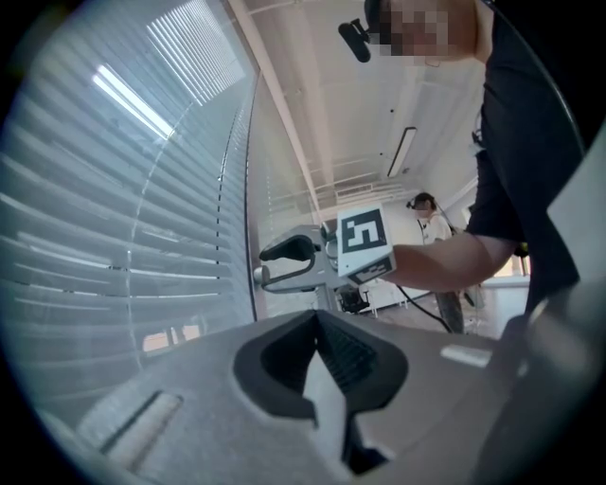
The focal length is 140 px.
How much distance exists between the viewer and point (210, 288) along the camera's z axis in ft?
0.53

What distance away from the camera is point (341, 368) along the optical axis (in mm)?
73

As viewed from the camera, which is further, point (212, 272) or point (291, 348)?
point (212, 272)

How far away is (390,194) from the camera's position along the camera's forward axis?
3.19 metres

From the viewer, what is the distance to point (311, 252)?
0.22 meters

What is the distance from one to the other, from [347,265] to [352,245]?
0.078 feet

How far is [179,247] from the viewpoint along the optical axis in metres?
0.13

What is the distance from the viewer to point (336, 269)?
17.8 cm

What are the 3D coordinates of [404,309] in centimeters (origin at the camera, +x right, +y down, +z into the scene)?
(210.8, 153.8, 259.4)

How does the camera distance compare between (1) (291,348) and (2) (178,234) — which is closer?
(1) (291,348)

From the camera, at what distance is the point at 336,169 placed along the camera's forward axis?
10.014 ft

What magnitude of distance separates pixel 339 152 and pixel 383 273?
3.13 metres

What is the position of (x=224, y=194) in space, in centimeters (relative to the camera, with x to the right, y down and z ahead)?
(-14.6, -7.8, 22.5)

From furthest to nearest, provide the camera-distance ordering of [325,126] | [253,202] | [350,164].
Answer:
1. [350,164]
2. [325,126]
3. [253,202]

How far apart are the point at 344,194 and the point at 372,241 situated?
355.4 centimetres

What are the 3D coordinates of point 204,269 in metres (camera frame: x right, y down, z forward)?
(-0.134, 0.040, 0.161)

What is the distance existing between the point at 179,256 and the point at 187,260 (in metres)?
0.01

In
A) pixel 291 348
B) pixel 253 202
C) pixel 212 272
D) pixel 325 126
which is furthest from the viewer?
pixel 325 126

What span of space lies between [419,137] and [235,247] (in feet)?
12.03

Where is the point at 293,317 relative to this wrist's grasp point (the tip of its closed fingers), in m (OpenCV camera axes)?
(-0.018, -0.001, -0.023)

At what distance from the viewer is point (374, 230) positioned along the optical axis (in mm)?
147

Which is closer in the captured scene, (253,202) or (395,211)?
(253,202)

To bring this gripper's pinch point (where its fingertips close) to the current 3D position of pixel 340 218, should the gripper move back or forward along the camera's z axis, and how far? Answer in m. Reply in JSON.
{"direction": "forward", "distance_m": 0.073}

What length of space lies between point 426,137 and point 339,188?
2302mm

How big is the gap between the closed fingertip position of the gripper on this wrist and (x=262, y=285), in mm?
123

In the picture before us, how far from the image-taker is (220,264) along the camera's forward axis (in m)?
0.19

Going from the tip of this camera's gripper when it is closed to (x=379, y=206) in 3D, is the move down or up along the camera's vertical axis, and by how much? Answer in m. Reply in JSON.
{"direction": "up", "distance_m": 0.093}
